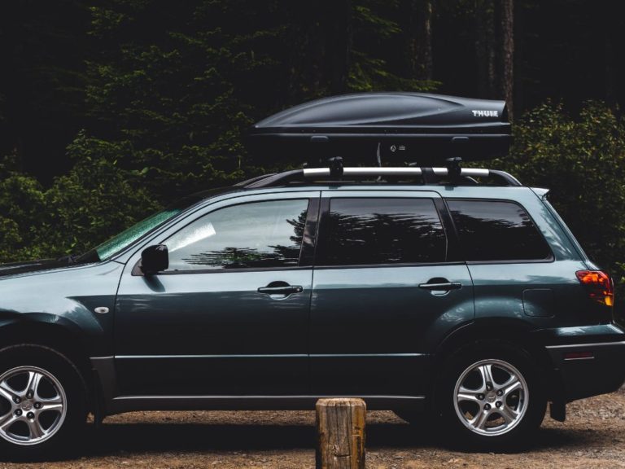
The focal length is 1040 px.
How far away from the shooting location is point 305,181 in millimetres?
7558

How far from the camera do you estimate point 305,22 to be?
1367cm

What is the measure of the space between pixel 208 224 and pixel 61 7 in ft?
93.9

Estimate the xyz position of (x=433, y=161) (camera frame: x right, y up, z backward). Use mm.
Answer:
(915, 552, -7911)

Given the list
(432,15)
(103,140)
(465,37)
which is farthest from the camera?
(465,37)

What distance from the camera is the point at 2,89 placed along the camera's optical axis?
3265 cm

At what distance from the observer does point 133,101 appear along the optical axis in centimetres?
1734

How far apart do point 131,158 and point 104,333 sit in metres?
10.3

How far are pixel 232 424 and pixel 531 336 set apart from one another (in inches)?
106

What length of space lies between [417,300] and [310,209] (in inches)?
38.2

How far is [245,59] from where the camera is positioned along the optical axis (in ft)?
56.2

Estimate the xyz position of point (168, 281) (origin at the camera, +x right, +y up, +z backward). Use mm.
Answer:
(-970, -314, -6941)

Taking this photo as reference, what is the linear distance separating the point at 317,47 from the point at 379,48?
47.8ft

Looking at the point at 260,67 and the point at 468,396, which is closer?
the point at 468,396

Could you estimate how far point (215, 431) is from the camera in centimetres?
819

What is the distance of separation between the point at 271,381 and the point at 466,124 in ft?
8.13

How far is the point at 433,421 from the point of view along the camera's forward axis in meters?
7.20

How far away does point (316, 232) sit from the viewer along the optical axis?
7225mm

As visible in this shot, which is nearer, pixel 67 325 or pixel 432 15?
pixel 67 325

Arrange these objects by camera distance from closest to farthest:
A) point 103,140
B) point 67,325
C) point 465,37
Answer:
point 67,325
point 103,140
point 465,37

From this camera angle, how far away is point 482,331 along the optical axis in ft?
23.7

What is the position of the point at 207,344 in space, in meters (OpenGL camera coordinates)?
(-0.70, -0.74, -6.90)

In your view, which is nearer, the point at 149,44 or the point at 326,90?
the point at 326,90
